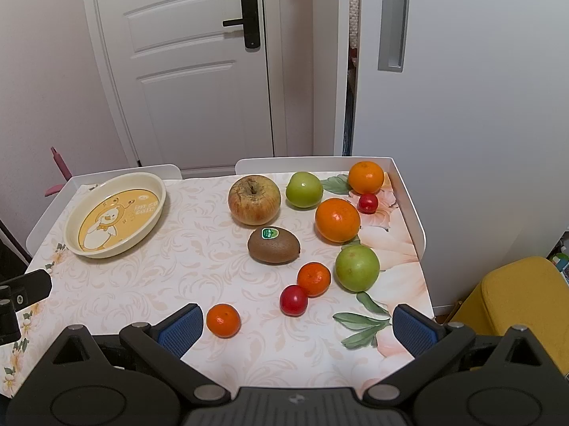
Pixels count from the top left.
Is the small red fruit located at (292,297) narrow enough to fit between gripper fingers opened all the way to 2.6 in?
Answer: Yes.
Is the small orange fruit located at (365,176) farther from the camera than the black handle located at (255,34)? Answer farther if so, closer if not.
Answer: closer
Would a person carrying the black handle over to the small orange fruit located at (365,176) have to move it toward the right or the left side of the photo?
Answer: right
From the camera's point of view, does the small red fruit located at (292,297) need to move closer or farther to get to the black handle?
Answer: farther
Is the green apple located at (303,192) closer to the camera than the black handle? Answer closer if so, farther if not.
Answer: closer
